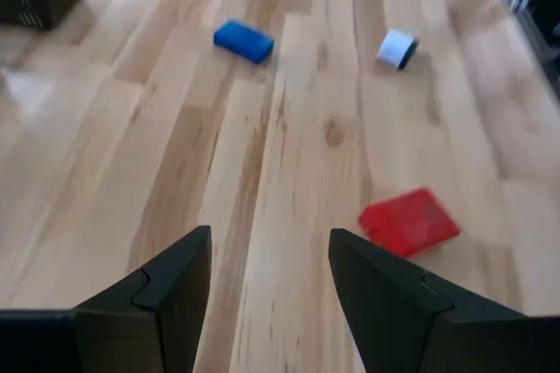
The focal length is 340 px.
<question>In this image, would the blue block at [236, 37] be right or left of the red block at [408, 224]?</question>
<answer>left</answer>
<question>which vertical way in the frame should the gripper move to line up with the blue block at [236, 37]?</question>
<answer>up</answer>
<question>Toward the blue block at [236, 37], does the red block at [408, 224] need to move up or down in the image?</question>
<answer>up</answer>
